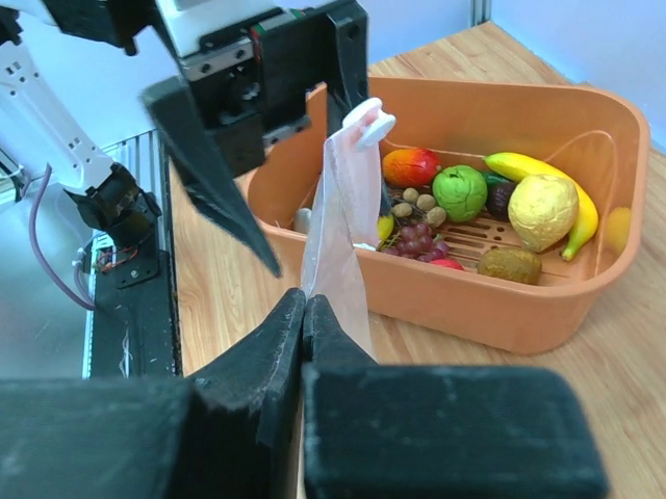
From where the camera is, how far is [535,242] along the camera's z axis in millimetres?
508

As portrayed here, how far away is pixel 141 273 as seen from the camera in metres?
0.67

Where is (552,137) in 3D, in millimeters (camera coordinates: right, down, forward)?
(263, -134, 537)

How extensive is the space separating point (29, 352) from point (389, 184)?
0.57 m

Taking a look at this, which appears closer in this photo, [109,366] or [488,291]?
[488,291]

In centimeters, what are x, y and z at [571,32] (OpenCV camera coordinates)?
(39.0, -35.5, 72.9)

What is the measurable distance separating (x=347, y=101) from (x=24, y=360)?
0.63 m

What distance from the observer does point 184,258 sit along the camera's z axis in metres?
0.68

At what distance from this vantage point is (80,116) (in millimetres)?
865

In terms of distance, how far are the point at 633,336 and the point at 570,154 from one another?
217 millimetres

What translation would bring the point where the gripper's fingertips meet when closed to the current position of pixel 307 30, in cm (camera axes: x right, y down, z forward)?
(-0.5, -13.4, 8.8)

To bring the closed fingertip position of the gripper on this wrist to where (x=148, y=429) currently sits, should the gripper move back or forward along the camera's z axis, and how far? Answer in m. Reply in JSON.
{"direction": "back", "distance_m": 0.118}

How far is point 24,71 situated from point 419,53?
0.69 metres

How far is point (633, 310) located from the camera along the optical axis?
1.620 feet

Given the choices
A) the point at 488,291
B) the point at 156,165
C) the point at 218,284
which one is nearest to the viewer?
the point at 488,291

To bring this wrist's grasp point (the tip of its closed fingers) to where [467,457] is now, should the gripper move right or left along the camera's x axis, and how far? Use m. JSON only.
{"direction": "right", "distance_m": 0.018}

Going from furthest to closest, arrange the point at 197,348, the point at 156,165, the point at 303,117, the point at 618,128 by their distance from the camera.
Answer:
1. the point at 156,165
2. the point at 197,348
3. the point at 618,128
4. the point at 303,117

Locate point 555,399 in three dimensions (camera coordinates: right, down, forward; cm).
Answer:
(1.7, 1.1, 3.3)

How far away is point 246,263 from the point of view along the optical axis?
65.2 cm

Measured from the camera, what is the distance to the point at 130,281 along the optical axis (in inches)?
26.36

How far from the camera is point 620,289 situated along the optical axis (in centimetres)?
51.1

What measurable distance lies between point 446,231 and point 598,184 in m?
0.18

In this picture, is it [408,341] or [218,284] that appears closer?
[408,341]

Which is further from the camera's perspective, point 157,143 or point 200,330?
point 157,143

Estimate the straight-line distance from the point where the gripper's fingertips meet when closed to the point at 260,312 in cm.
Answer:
46.0

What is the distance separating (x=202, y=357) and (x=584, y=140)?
1.741ft

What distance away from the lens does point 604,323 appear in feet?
1.61
